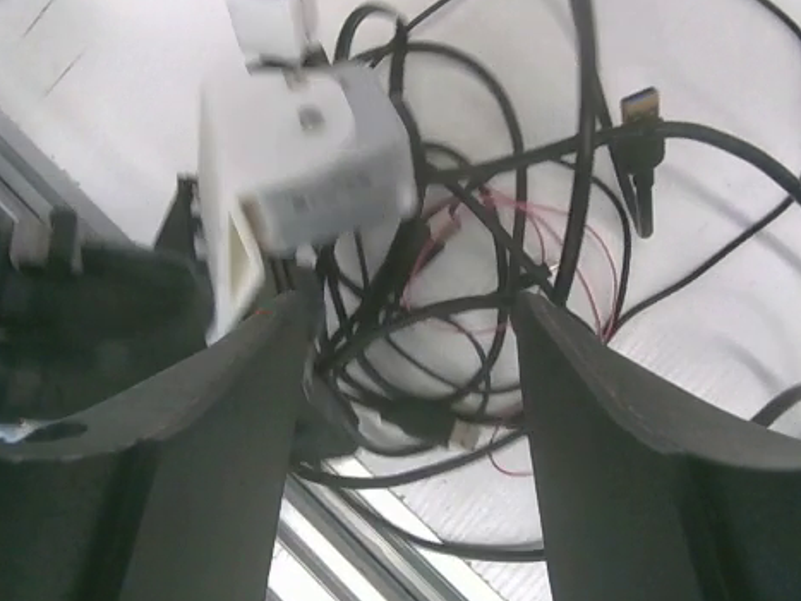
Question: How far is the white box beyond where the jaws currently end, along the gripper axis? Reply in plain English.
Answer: Something like 2.8 cm.

